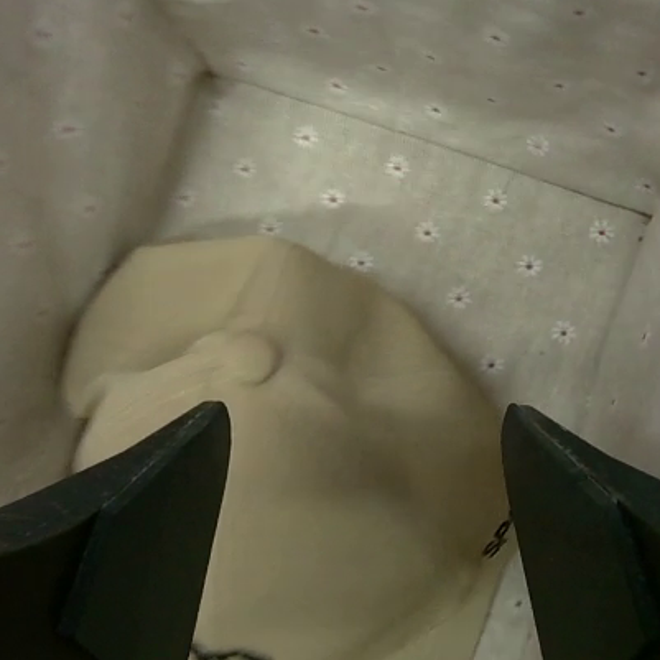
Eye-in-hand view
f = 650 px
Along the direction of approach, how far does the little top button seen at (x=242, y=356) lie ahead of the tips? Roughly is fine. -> 4 centimeters
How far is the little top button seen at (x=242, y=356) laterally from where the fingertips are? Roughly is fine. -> 3 centimeters left
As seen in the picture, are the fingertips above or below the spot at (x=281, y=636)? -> above
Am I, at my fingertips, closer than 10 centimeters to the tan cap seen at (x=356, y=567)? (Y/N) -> Y
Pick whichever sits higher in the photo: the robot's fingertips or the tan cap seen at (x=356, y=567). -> the robot's fingertips
